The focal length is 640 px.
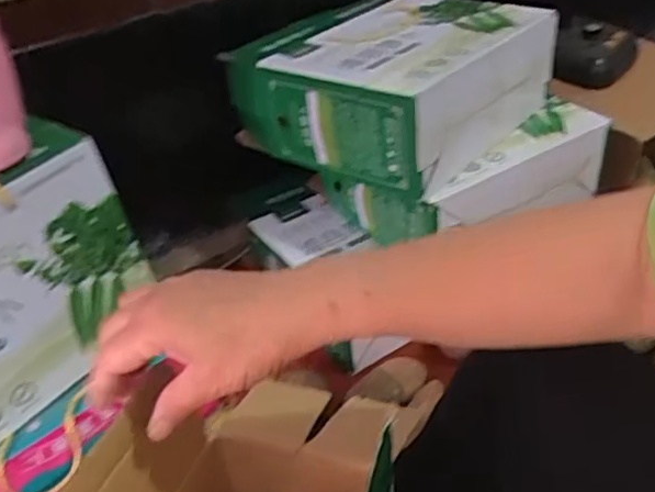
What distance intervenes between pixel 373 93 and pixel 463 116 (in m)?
0.139

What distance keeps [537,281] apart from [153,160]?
1250mm

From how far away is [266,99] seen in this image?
0.912m

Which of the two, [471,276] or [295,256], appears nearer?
[471,276]

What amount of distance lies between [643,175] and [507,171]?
1.538 ft

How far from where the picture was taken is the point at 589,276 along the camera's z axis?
319mm

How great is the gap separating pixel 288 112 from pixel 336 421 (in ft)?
1.702

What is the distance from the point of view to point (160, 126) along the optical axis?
4.605ft

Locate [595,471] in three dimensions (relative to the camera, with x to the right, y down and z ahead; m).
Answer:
(0.204, 0.172, 0.459)

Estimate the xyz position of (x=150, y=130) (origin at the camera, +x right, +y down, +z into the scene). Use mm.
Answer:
(-360, -236, 1404)

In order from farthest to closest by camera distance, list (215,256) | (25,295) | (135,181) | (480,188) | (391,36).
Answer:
(135,181) > (215,256) > (391,36) > (480,188) > (25,295)

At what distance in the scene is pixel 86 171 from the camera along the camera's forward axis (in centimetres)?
78.1

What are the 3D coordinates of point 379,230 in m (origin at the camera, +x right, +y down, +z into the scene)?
(0.080, -0.023, 0.976)

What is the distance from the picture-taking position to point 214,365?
337 mm

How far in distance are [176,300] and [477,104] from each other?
2.066 ft

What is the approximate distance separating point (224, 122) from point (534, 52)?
67.5cm

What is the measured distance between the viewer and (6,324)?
74.9 cm

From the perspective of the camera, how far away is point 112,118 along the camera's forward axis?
139.5 centimetres

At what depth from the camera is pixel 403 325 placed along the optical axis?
33.7 centimetres

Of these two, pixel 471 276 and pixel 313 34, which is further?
pixel 313 34

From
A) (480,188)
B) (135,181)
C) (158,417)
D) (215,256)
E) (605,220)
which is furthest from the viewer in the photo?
(135,181)

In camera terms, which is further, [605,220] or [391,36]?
[391,36]

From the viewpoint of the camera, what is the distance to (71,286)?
2.637 ft
